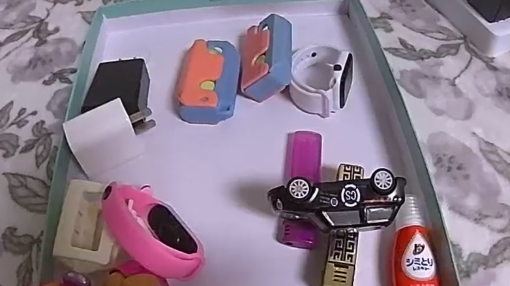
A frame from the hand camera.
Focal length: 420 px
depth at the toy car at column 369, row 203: 20.4 cm.
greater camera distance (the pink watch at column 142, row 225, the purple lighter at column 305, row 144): The purple lighter.
